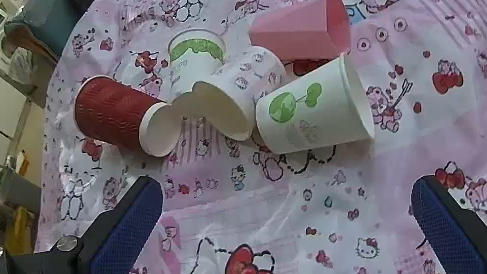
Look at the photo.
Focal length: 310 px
- At which pixel can you see a pink cup, and how far away, in cm? If something is missing from the image, reply 'can't see it'.
- (x=302, y=31), 27.9 centimetres
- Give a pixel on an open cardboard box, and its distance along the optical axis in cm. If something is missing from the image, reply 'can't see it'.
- can't see it
- Give the pixel coordinates of the red ribbed cup. If something is missing from the image, reply 'can't see it'.
- (x=121, y=117)
